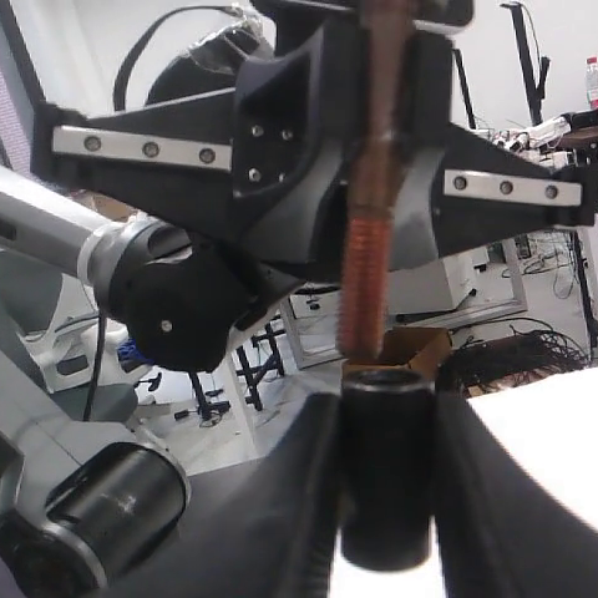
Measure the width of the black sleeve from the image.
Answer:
I'd put it at 1.6 cm.
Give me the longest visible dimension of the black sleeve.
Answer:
3.4 cm end to end.
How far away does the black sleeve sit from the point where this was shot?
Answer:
The camera is 10.4 cm from the black sleeve.
